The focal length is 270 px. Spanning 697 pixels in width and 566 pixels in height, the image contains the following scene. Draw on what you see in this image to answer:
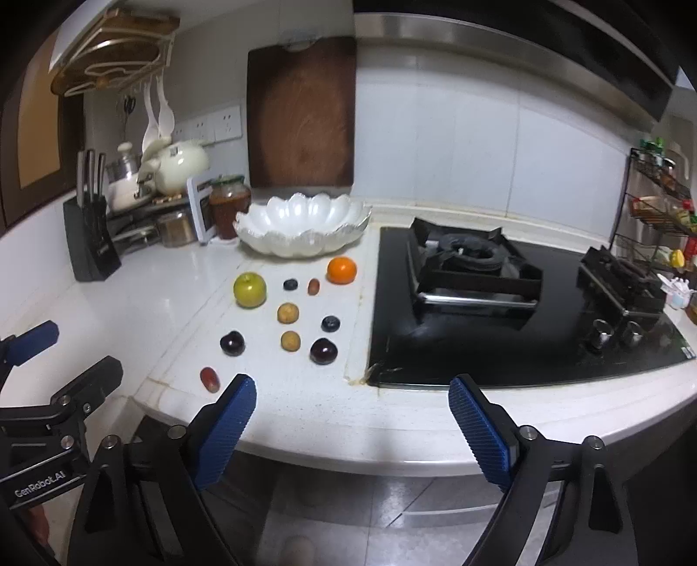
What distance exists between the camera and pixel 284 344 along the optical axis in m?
0.293

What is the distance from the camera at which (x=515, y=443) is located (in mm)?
61

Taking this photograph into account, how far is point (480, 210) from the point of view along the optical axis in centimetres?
61.7

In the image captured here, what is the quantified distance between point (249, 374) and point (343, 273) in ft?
0.670

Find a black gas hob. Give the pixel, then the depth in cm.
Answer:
[501,296], 35.2 cm

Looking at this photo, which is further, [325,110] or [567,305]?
[325,110]

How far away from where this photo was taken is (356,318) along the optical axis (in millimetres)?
346

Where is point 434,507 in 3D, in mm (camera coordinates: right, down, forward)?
(153, 389, 373)

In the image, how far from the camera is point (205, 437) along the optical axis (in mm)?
64

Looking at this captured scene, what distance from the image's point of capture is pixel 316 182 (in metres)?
0.602

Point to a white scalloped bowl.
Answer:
(303, 224)

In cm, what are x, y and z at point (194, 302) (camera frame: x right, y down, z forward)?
(-25.2, 0.5, 37.7)

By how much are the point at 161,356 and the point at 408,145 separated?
2.105 ft

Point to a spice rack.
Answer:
[662,209]

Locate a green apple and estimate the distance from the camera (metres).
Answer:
(249,290), 0.342 metres

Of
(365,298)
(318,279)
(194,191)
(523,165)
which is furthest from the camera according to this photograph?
(523,165)

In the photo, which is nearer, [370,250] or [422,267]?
[422,267]

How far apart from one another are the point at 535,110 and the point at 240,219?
0.762m

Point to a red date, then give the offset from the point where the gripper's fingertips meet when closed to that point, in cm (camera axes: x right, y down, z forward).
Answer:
(209,379), offset (-14.9, 4.6, 11.3)

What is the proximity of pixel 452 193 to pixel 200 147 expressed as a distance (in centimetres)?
65.2

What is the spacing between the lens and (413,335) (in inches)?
12.22

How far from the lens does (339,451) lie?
20.0 centimetres
